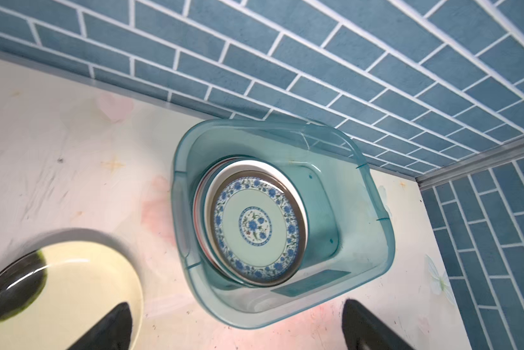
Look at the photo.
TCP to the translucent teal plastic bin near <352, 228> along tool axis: 30 cm
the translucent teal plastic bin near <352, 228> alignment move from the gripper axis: right: 25 cm, down: 20 cm
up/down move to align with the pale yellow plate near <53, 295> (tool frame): down: 12 cm
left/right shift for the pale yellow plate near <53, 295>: left: 20 cm
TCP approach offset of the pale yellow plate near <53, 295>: 10 cm
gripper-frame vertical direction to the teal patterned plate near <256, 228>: down
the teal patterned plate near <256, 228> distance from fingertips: 23 cm
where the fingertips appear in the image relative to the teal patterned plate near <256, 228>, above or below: below
